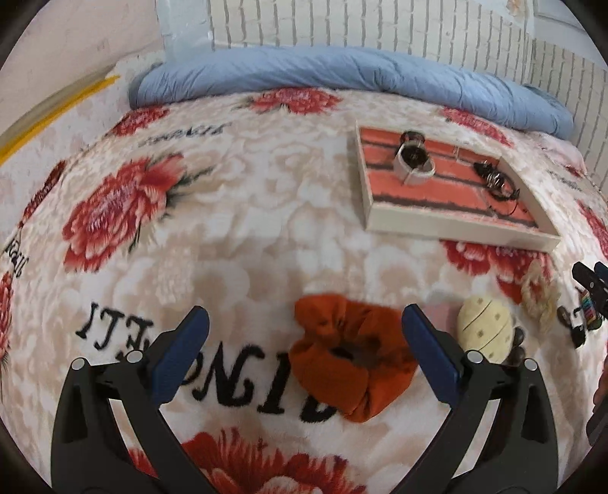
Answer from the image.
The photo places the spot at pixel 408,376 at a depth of 0.123 m.
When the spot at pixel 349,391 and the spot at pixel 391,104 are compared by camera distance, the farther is the spot at pixel 391,104.
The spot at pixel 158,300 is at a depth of 0.185 m.
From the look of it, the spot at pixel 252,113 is 0.495 m from the camera.
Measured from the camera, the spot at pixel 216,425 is 0.120 m away.
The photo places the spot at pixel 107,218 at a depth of 0.261 m.
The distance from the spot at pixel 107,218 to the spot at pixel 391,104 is 0.716 m.
